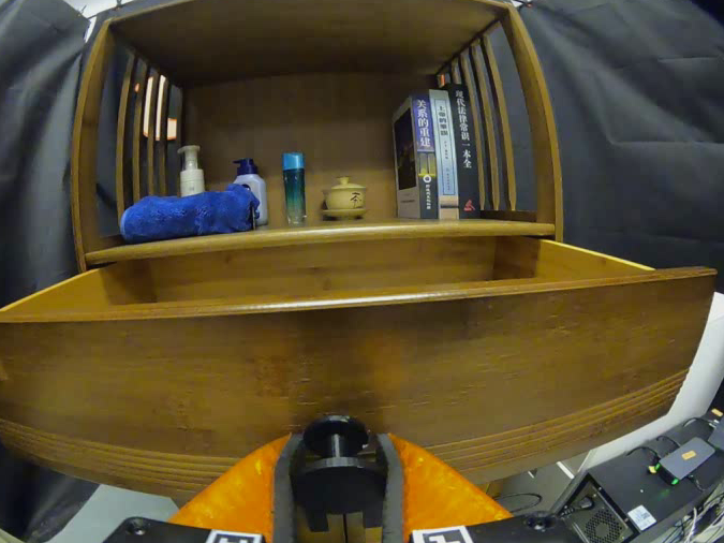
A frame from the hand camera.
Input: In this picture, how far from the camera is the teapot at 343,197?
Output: 24.4 inches
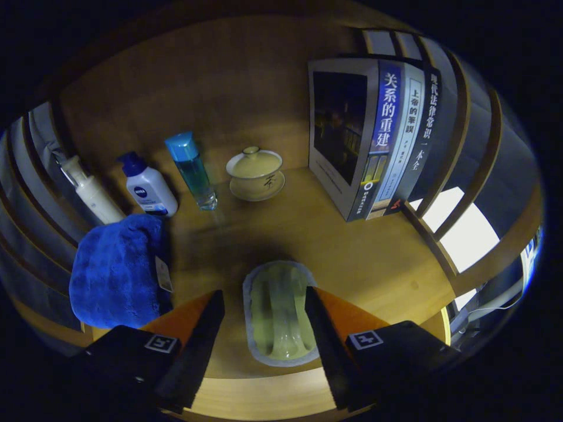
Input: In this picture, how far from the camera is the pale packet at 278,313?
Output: 5.2 inches
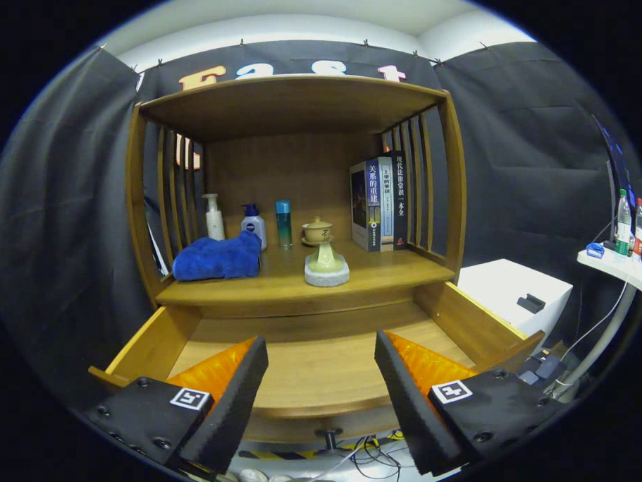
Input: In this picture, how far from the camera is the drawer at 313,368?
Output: 12.3 inches
